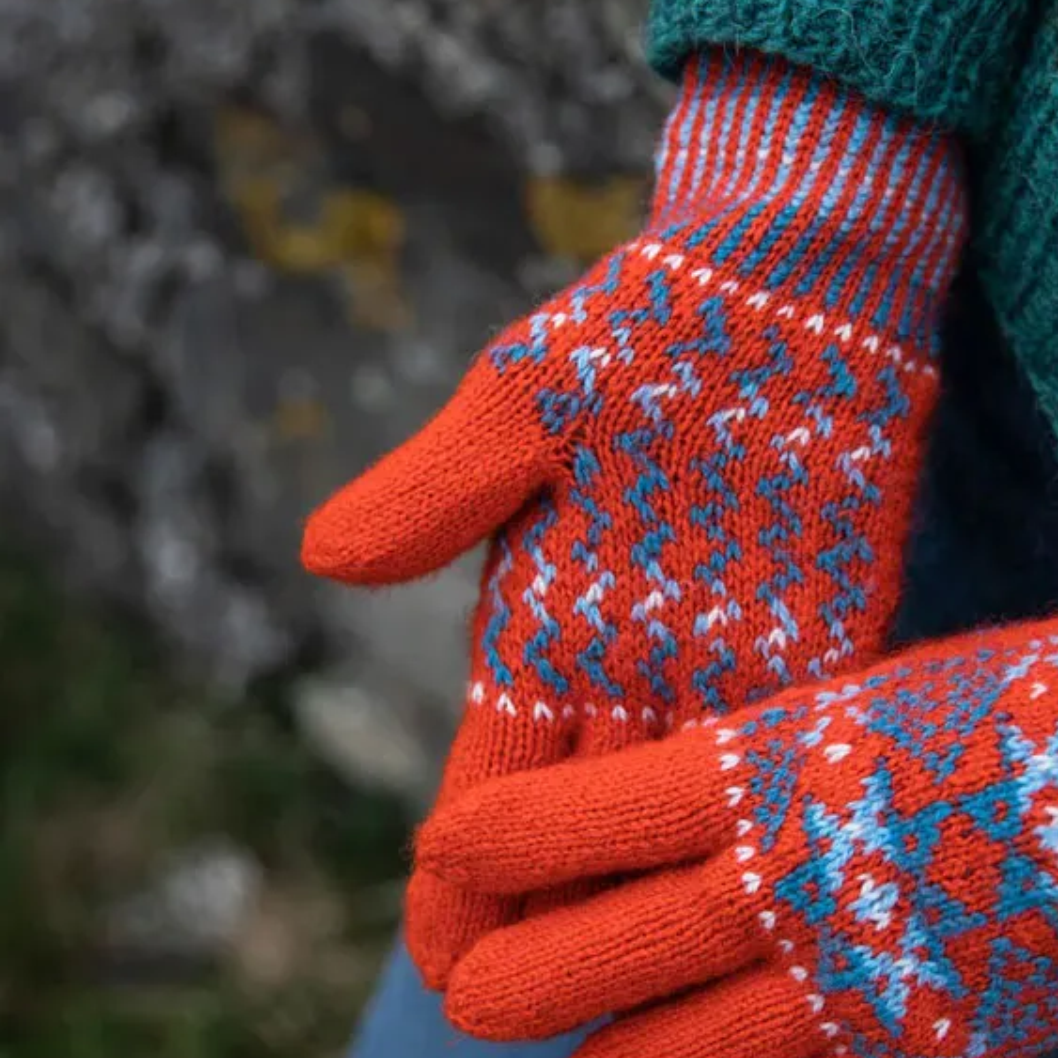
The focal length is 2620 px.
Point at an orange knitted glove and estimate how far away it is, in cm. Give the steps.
Location: (684, 442)
Edge pixels: (414, 949), (893, 117)
Span in pixels = sqrt((893 - 414)^2 + (949 - 117)^2) = 960 px
Actual span ≈ 23.8 cm
Depth = focal length * actual span / span in pixels = 2620 * 23.8 / 960 = 65.0 cm
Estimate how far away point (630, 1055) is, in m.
0.641
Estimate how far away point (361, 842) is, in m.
1.370
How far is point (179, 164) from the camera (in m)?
1.206
